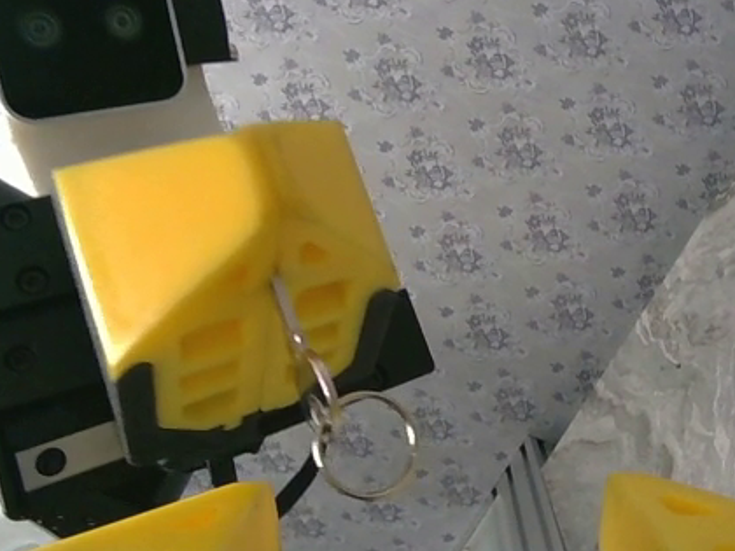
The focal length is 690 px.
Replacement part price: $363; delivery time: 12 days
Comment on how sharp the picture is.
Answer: The picture is somewhat soft and grainy, without fine crisp detail.
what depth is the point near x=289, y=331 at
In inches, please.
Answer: I'd estimate 4.6 in.
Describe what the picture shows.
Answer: Yellow and black robotic gripper parts are in view, one with a metal ring hanging by it, against a pale surface with a grey floral pattern and a marbled grey surface at the right.
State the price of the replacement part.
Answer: $363
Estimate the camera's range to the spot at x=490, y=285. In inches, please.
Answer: That's 26.4 in.
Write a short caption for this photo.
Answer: A metal ring dangles from a yellow and black gripper in front of a floral-patterned surface.
